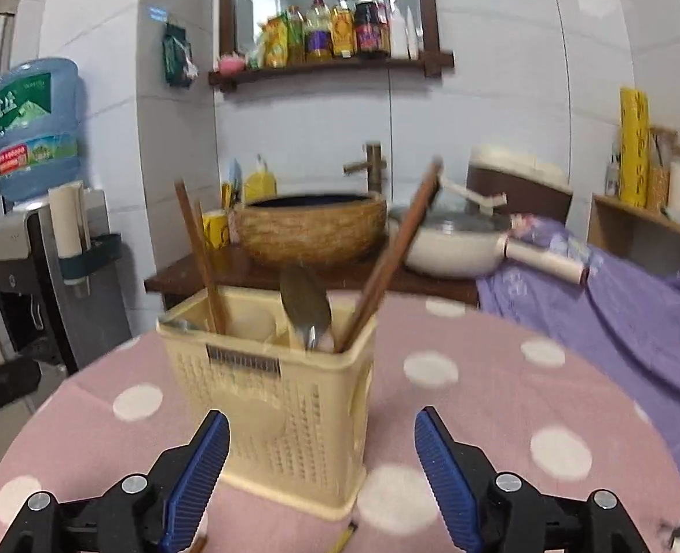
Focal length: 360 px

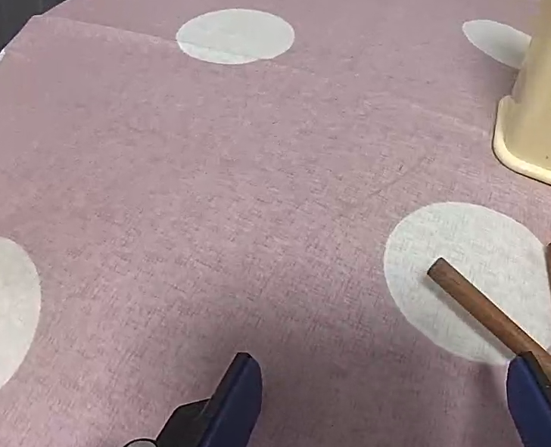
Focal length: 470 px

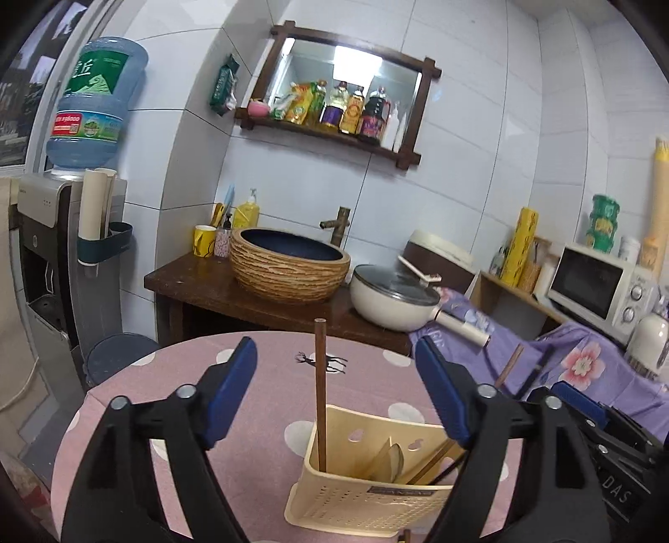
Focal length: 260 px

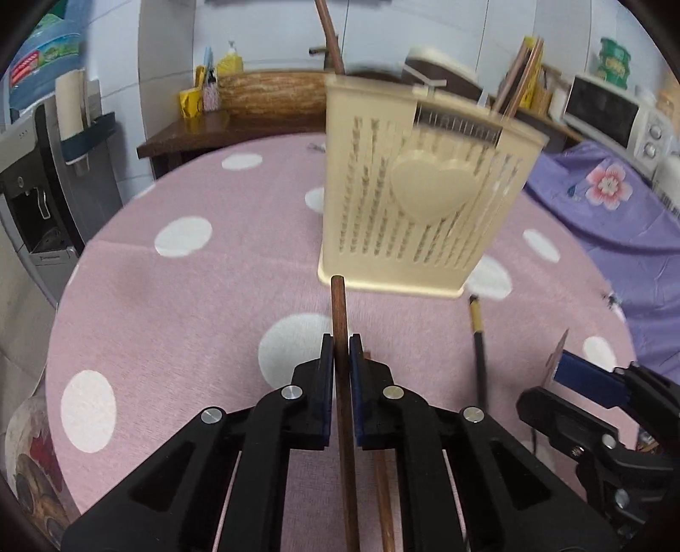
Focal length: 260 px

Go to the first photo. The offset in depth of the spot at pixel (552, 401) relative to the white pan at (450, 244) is -33cm.
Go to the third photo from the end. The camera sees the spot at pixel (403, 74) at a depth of 23cm.
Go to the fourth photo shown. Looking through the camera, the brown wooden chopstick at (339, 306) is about 13cm away.
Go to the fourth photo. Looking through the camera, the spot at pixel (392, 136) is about 12cm away.
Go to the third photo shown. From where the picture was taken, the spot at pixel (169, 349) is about 38cm away.
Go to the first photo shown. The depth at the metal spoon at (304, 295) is 22cm.
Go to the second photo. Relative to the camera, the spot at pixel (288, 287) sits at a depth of 15cm.
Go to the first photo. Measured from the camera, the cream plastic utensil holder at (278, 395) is 20cm away.
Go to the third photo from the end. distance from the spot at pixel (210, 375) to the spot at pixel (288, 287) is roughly 4cm
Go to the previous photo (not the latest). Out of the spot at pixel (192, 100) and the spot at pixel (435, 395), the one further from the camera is the spot at pixel (192, 100).
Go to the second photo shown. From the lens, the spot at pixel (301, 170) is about 18cm away.
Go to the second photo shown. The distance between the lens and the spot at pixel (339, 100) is 21cm.
